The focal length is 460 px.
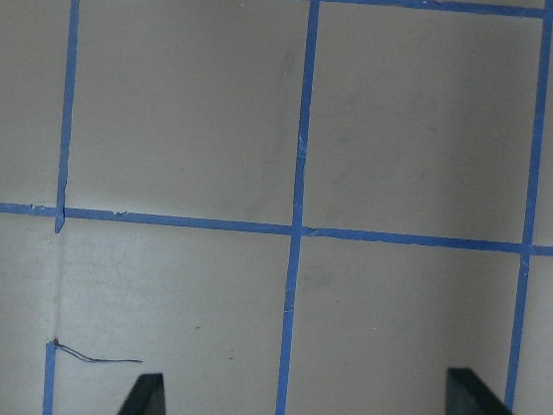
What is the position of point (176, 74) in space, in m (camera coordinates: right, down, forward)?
(-0.102, -0.136, 0.474)

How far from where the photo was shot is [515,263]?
483mm

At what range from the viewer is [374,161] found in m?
0.48

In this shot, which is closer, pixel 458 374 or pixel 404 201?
pixel 458 374

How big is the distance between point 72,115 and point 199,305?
0.24m

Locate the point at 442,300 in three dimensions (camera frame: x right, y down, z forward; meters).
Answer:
(0.173, 0.097, 0.483)

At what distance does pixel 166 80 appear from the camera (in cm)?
47.4

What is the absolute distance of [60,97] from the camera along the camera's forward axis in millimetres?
474

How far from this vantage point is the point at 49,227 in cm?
47.9

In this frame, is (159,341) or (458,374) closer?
(458,374)

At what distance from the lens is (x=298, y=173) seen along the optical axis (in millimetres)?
478

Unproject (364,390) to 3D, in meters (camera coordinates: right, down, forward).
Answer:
(0.092, 0.192, 0.486)

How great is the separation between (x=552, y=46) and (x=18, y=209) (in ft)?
1.88

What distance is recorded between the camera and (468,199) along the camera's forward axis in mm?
480

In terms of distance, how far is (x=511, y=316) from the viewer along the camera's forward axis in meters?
0.48

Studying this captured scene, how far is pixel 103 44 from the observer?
47.3 cm

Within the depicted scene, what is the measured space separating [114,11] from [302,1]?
0.19 meters

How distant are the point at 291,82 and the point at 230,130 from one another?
7.9 centimetres

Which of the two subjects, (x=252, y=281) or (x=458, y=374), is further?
(x=252, y=281)

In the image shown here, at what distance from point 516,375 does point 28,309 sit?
1.698 feet
